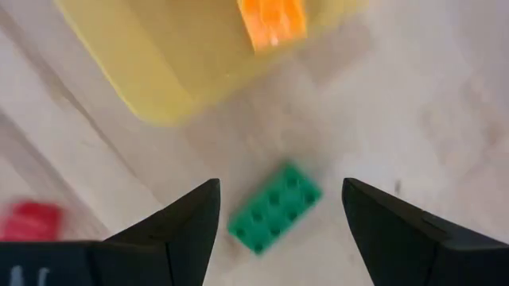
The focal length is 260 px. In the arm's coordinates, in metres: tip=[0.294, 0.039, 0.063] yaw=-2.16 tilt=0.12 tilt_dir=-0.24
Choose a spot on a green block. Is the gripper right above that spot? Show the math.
Green block: pixel (289, 194)
Spot straight below the gripper: (275, 148)
Gap right in the picture ≈ 0.008 m
Gap up in the picture ≈ -0.027 m
Picture right, in the arm's axes = (cos(yaw), sin(yaw)) = (cos(-2.16), sin(-2.16)) = (-0.556, -0.831)
Picture up, in the arm's axes = (-sin(yaw), cos(yaw)) = (0.831, -0.556)
Move = gap right · picture right + gap up · picture up = 0.008 · (-0.556, -0.831) + (-0.027) · (0.831, -0.556) = (-0.027, 0.008) m
New position = tip + move = (0.294, 0.039) + (-0.027, 0.008) = (0.267, 0.047) m
Length of the move = √((-0.027)² + 0.008²) = 0.028 m
Lined up (within 0.02 m)? 0.028 ≥ 0.02, so no
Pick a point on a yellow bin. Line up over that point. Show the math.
Yellow bin: pixel (169, 46)
Spot straight below the gripper: (275, 148)
Gap right in the picture ≈ -0.066 m
Gap up in the picture ≈ 0.064 m
Picture right, in the arm's axes = (cos(yaw), sin(yaw)) = (cos(-2.16), sin(-2.16)) = (-0.556, -0.831)
Picture up, in the arm's axes = (-sin(yaw), cos(yaw)) = (0.831, -0.556)
Move = gap right · picture right + gap up · picture up = -0.066 · (-0.556, -0.831) + 0.064 · (0.831, -0.556) = (0.090, 0.019) m
New position = tip + move = (0.294, 0.039) + (0.090, 0.019) = (0.384, 0.058) m
Length of the move = √(0.090² + 0.019²) = 0.092 m
Lined up to begin with (within 0.02 m)? 0.092 ≥ 0.02, so no
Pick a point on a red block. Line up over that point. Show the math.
Red block: pixel (33, 222)
Spot straight below the gripper: (275, 148)
Gap right in the picture ≈ -0.162 m
Gap up in the picture ≈ -0.048 m
Picture right, in the arm's axes = (cos(yaw), sin(yaw)) = (cos(-2.16), sin(-2.16)) = (-0.556, -0.831)
Picture up, in the arm's axes = (-sin(yaw), cos(yaw)) = (0.831, -0.556)
Move = gap right · picture right + gap up · picture up = -0.162 · (-0.556, -0.831) + (-0.048) · (0.831, -0.556) = (0.050, 0.161) m
New position = tip + move = (0.294, 0.039) + (0.050, 0.161) = (0.344, 0.200) m
Length of the move = √(0.050² + 0.161²) = 0.169 m
Lined up to begin with (within 0.02 m)? 0.169 ≥ 0.02, so no
